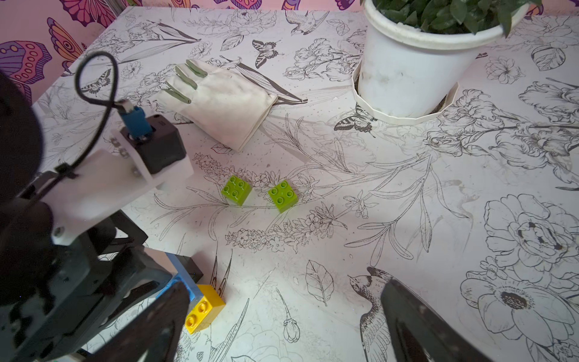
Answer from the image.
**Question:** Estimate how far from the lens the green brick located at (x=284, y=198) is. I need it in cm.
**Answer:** 28 centimeters

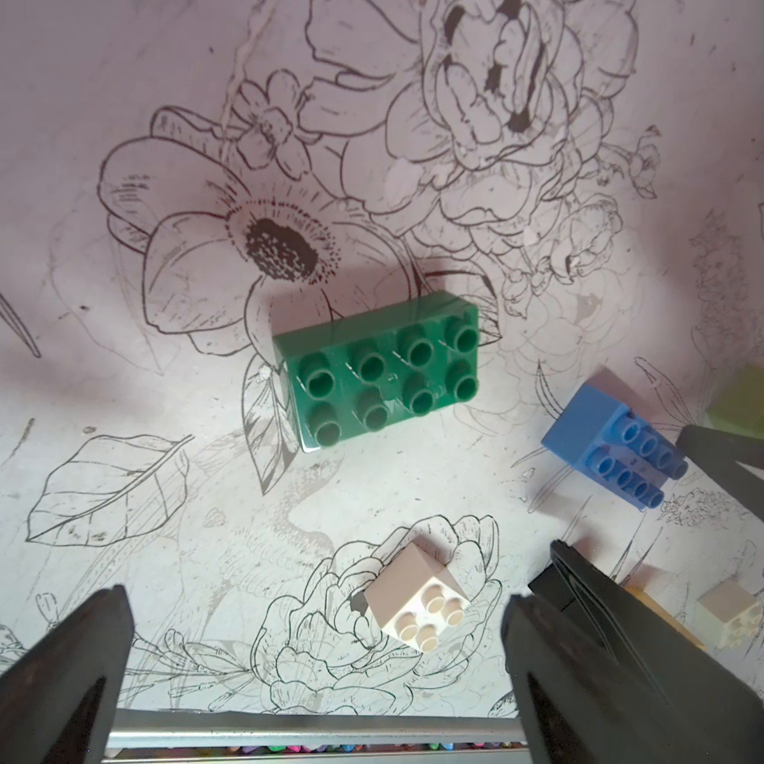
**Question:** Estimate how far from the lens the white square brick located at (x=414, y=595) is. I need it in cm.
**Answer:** 18 centimeters

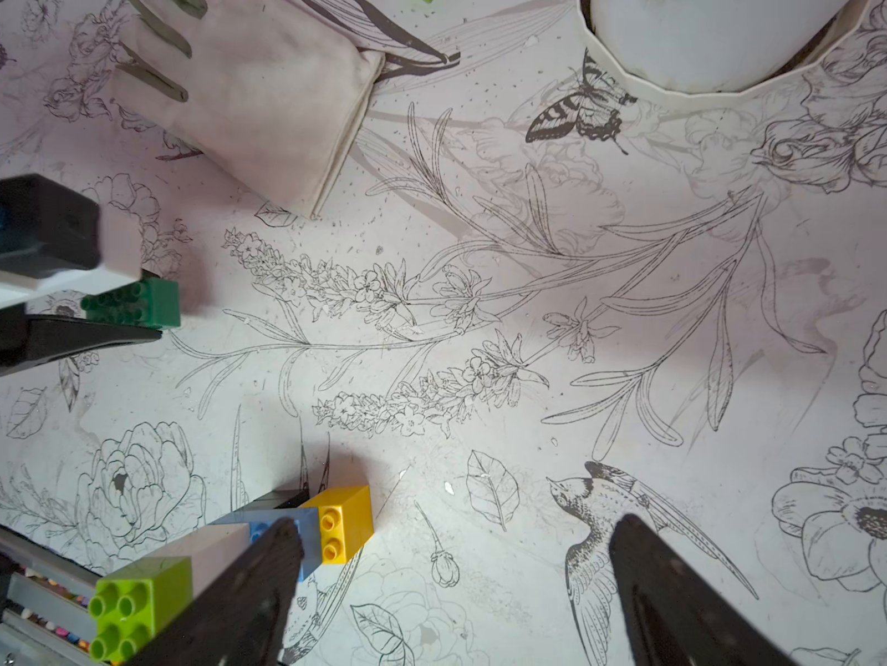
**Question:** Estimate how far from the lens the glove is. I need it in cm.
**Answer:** 30 centimeters

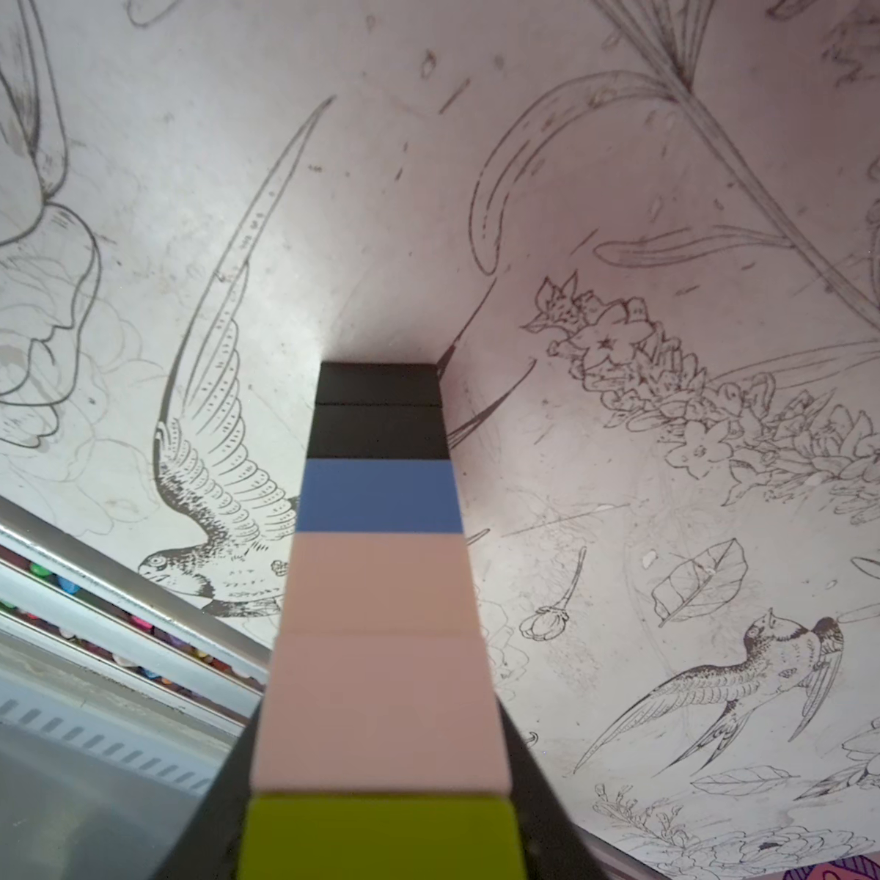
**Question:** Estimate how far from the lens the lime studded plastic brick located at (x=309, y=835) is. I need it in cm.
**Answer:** 6 centimeters

